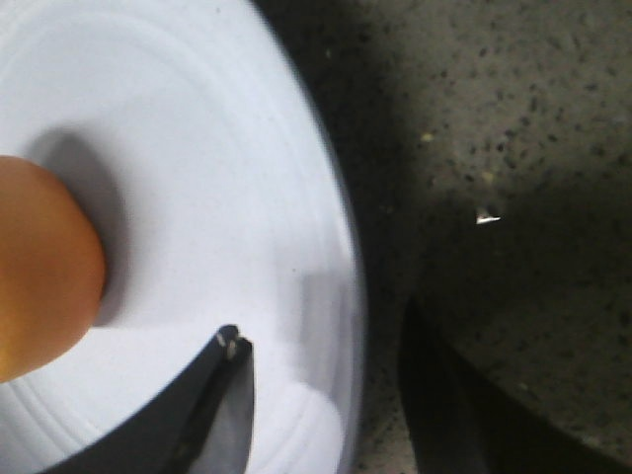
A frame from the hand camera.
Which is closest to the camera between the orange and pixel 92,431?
orange
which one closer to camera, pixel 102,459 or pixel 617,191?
pixel 102,459
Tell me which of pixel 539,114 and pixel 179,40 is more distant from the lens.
pixel 179,40
